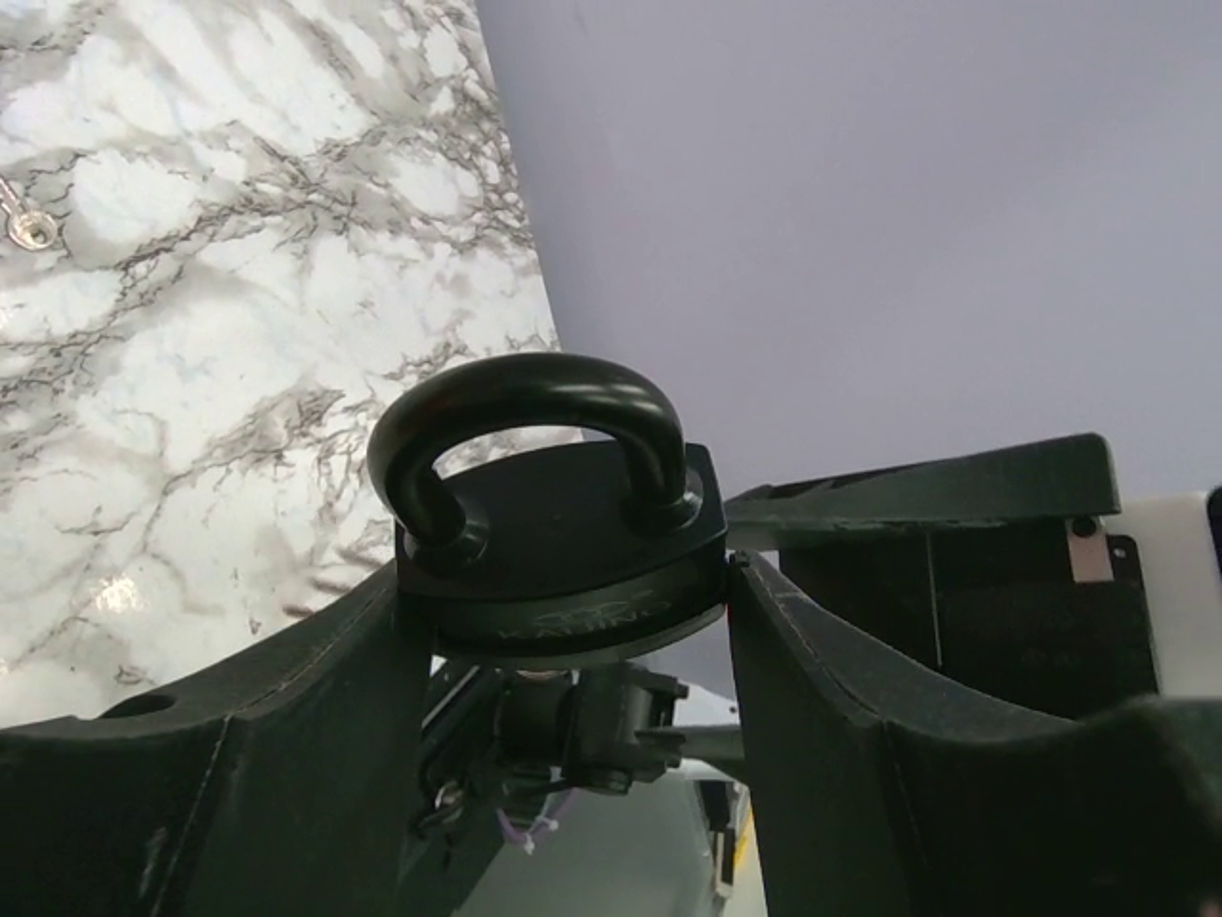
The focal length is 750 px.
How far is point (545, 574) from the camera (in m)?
0.12
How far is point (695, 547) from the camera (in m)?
0.12
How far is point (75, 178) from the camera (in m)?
0.34
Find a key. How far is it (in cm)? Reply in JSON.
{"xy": [31, 228], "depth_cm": 32.1}
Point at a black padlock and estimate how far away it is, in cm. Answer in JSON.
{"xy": [575, 554], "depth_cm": 12.0}
